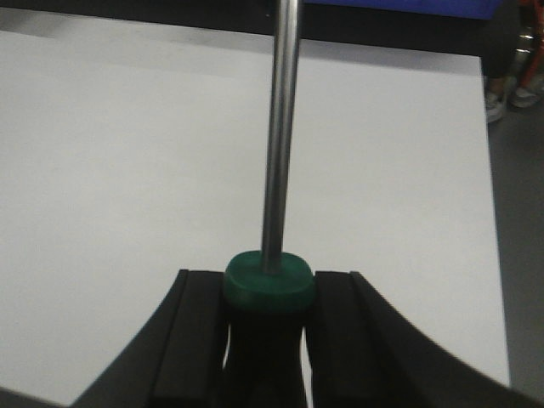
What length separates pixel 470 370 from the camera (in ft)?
0.24

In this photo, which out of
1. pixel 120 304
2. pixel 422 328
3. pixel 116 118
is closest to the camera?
pixel 422 328

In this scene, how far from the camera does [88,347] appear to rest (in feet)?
1.43

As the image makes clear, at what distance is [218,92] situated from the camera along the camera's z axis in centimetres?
70.2

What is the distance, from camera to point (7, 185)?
22.84 inches

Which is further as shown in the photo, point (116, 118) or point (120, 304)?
point (116, 118)

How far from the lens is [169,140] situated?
0.63 m

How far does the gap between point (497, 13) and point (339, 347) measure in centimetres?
84.3

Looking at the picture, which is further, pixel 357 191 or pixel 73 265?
pixel 357 191

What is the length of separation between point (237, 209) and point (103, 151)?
0.755 feet

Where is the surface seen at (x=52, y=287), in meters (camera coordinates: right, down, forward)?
(-0.249, 0.109, 0.479)

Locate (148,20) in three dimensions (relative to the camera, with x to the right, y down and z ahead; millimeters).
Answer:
(-254, -344, 860)

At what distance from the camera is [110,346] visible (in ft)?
1.43

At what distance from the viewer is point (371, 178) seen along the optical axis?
568 mm

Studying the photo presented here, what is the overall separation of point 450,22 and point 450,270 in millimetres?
492

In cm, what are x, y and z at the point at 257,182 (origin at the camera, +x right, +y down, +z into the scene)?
(-2.1, -1.1, 56.6)

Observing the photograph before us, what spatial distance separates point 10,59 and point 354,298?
0.89 m

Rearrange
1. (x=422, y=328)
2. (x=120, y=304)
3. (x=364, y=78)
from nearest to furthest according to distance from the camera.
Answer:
(x=422, y=328) < (x=120, y=304) < (x=364, y=78)

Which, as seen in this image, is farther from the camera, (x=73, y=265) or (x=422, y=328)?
(x=73, y=265)

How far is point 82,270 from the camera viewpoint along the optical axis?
0.49 meters

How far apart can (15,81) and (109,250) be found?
1.411 ft

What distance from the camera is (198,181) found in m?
0.57

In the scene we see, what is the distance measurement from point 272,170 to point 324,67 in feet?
2.22
